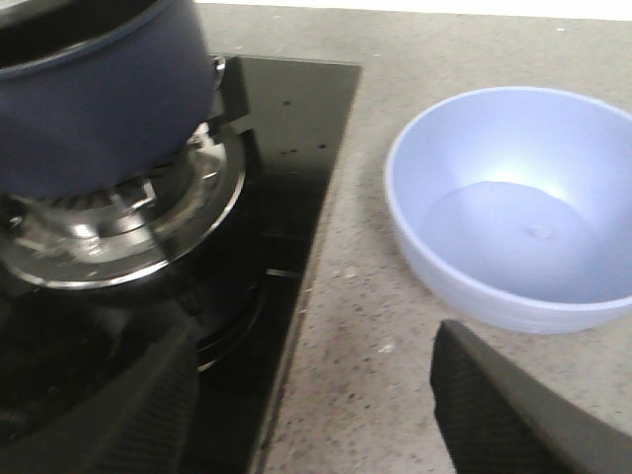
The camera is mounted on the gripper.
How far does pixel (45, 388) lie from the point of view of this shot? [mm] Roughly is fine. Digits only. 259
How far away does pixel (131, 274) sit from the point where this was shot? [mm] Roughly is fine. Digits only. 297
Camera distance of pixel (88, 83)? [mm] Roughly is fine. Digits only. 216
